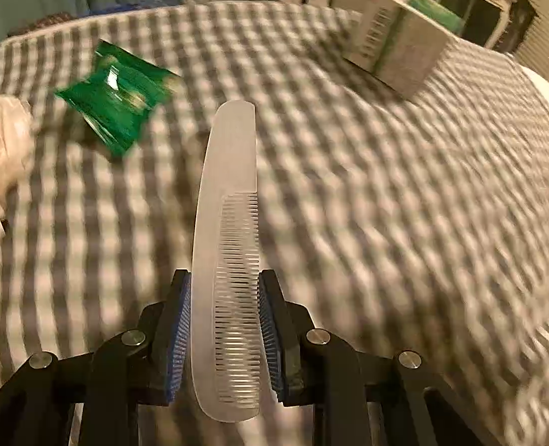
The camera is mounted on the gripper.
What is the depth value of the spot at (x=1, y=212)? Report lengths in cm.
12.9
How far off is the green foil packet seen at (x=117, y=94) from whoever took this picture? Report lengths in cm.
16.2
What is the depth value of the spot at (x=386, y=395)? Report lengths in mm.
70
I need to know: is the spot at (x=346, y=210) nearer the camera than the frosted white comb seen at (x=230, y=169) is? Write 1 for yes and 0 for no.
0
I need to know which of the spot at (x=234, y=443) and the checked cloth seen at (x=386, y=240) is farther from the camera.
checked cloth seen at (x=386, y=240)
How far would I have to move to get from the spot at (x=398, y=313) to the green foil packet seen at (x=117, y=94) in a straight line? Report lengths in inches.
8.3
